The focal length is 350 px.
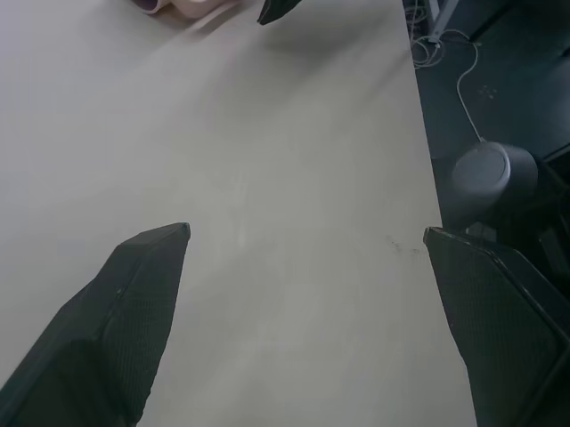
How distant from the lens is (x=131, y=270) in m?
0.067

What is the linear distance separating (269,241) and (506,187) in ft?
0.977

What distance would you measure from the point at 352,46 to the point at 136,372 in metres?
0.310

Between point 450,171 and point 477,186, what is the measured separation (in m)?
0.035

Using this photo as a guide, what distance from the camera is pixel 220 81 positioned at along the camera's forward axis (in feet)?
0.923

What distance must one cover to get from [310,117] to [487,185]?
0.238 meters

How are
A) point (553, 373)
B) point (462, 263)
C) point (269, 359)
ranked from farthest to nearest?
point (269, 359), point (462, 263), point (553, 373)

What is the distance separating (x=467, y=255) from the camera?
7.8 cm

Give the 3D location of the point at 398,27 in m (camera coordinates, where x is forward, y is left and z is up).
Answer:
(0.322, -0.105, 0.175)

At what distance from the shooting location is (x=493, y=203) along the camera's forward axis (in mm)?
386

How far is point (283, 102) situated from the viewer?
271 millimetres

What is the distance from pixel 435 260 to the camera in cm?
9.7

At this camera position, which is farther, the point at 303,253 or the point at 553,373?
the point at 303,253

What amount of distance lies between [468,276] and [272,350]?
0.384 ft

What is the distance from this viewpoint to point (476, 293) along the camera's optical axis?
0.246 ft

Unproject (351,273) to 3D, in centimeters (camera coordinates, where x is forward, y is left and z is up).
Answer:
(20.0, -3.8, -3.4)

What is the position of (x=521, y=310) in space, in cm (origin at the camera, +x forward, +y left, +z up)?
(6.4, -4.4, -1.8)

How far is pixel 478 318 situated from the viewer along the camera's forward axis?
7.5cm

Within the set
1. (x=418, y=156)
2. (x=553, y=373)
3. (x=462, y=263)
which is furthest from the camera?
(x=418, y=156)

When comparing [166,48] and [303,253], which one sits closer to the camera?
[303,253]

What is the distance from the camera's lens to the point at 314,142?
25.2 centimetres

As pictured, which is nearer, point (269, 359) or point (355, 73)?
point (269, 359)
